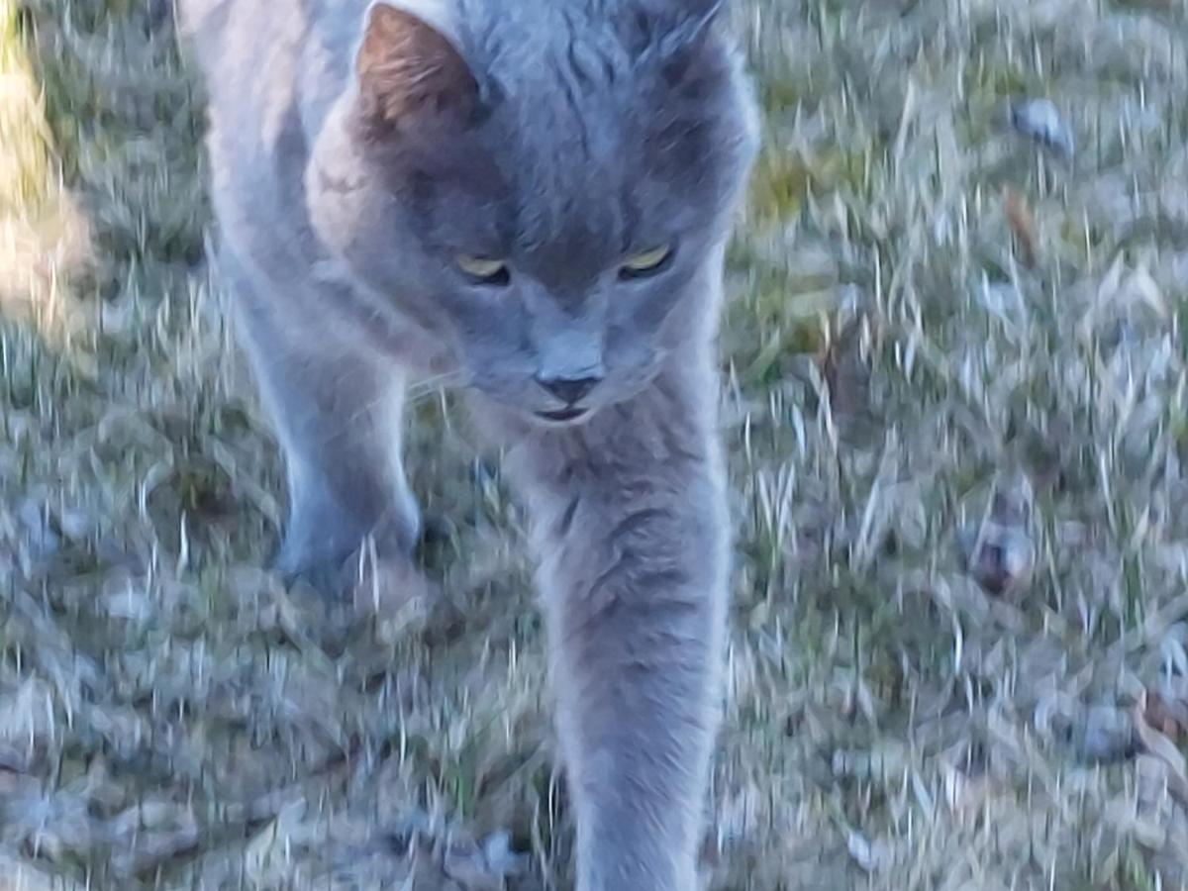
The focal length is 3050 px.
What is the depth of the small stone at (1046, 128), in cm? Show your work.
Edges: (1011, 110), (1074, 148)
Physical size ≈ 2.5 cm
Apparent size = √((1074 - 1011)² + (148 - 110)²) = 74 px
Depth = focal length × physical size / apparent size = 3050 × 2.5 / 74 = 103.0 cm
